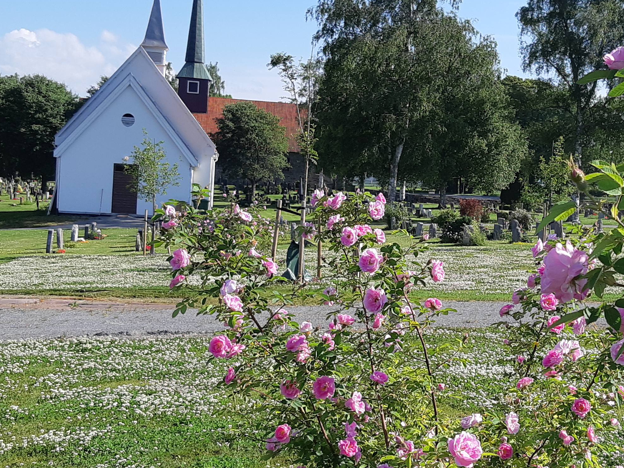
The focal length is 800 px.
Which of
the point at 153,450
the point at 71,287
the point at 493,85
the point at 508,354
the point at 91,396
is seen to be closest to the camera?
the point at 508,354

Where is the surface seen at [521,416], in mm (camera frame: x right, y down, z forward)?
(1066, 930, 3965)

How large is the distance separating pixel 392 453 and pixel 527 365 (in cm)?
127

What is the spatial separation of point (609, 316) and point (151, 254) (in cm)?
2476

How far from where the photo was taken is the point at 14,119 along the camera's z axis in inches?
2186

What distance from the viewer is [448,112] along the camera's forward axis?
1381 inches

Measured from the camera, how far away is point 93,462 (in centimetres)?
625

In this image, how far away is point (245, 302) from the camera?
14.6ft

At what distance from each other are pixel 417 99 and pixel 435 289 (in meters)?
20.1

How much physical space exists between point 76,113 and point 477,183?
75.7 feet

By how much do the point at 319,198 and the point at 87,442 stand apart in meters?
3.21

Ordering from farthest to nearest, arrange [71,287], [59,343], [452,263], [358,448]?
[452,263], [71,287], [59,343], [358,448]

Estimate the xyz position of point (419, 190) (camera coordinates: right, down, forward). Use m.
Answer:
(8.53, -3.41, 62.54)

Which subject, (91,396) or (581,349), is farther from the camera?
(91,396)

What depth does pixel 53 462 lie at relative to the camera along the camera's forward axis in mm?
6286

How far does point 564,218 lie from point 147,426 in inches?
221

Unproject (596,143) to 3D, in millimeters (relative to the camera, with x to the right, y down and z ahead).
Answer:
(13541, -4311, 36773)

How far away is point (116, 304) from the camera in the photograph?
15.2 m

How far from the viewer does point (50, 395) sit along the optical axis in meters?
8.32

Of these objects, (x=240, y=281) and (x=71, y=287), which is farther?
(x=71, y=287)

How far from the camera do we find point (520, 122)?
145ft

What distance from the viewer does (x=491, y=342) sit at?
10.7 m

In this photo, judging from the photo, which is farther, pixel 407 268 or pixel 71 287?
pixel 71 287
